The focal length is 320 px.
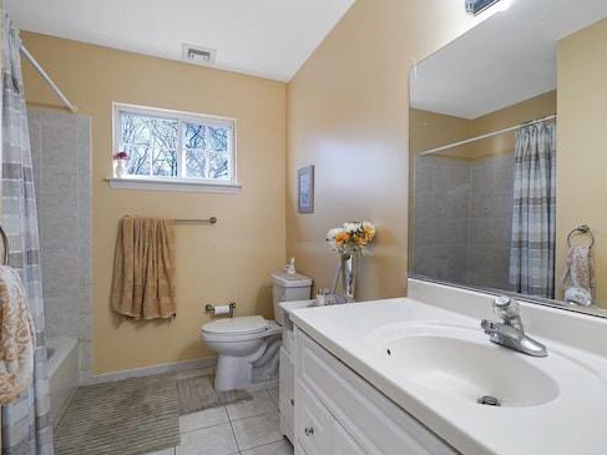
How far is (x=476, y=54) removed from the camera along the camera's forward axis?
111cm

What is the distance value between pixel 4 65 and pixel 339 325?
169 centimetres

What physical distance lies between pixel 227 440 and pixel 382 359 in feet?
5.00

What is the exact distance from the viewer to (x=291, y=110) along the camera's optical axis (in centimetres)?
293

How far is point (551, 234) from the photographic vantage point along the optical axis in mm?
865

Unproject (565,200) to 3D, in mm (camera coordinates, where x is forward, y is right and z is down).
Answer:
(820, 747, -79)

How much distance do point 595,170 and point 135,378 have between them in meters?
3.11

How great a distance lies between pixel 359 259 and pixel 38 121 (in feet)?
8.13

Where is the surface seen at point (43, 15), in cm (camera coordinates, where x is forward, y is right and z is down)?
(224, -168, -139)

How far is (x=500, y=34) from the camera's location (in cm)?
101

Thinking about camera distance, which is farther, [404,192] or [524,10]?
[404,192]

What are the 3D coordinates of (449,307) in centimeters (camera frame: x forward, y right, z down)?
(117, 57, 31)

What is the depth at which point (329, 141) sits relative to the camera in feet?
7.20

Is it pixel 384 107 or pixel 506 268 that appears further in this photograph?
pixel 384 107

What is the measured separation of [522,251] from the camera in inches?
37.4

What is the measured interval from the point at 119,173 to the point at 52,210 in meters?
0.49

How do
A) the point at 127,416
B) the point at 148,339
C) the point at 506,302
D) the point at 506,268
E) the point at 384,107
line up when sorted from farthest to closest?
the point at 148,339, the point at 127,416, the point at 384,107, the point at 506,268, the point at 506,302

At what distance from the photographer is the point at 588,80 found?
760mm

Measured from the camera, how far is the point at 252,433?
6.22 feet

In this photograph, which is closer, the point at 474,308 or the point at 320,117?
the point at 474,308

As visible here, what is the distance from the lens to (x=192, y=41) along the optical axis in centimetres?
245

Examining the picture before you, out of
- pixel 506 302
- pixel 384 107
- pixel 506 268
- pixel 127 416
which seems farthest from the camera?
pixel 127 416

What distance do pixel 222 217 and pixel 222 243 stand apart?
232 mm
